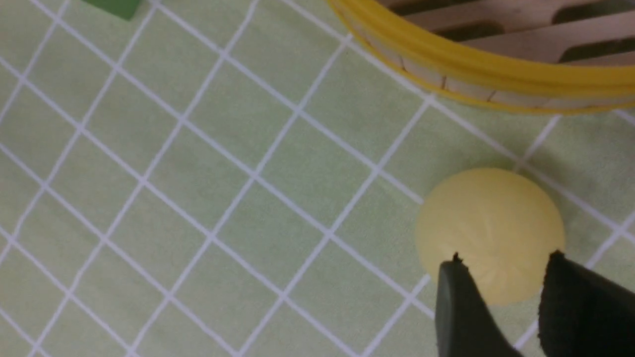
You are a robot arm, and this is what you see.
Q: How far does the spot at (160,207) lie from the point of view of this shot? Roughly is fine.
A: 0.24 m
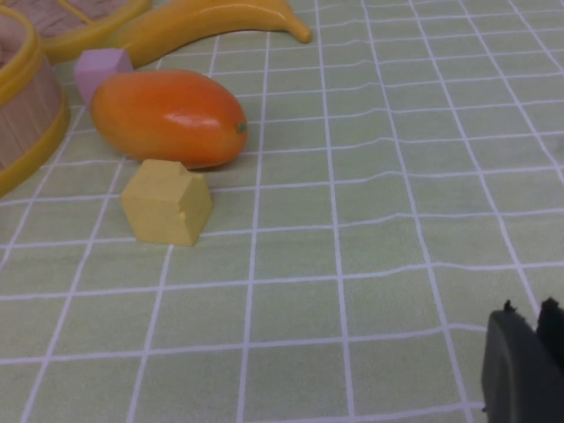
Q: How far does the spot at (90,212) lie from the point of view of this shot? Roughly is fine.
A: 0.34 m
